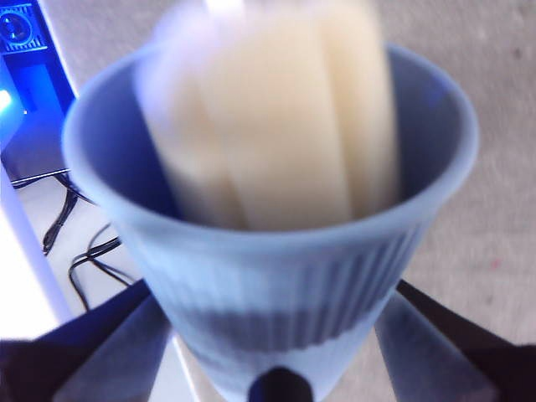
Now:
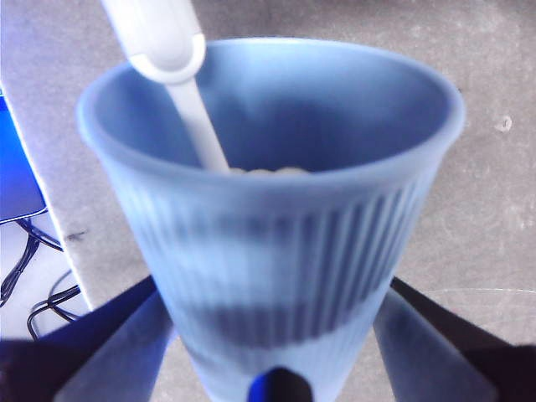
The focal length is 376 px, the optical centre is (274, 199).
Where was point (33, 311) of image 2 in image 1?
[73, 264]
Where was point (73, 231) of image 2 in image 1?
hidden
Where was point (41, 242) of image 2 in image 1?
[79, 197]
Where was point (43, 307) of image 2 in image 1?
[82, 260]
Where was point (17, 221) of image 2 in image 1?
[55, 176]
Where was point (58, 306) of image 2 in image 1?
[97, 258]
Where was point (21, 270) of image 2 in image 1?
[61, 224]
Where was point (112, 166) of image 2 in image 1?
moved
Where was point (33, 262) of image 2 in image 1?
[72, 216]
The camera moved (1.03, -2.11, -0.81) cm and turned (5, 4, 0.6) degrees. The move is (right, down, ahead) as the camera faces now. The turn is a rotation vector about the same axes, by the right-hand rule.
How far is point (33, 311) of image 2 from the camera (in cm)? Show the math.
In image 1: (73, 264)
Lens distortion: small
With the camera's turn undone = (73, 264) rotated by (-5, -4, -0.6) degrees = (34, 304)
Parallax in y = 304 - 311 = -7 px, too small to triangulate
Estimated depth ≈ 93.5 cm
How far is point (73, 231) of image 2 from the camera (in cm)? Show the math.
In image 1: hidden, so can't triangulate
Estimated depth ≈ 19.0 cm
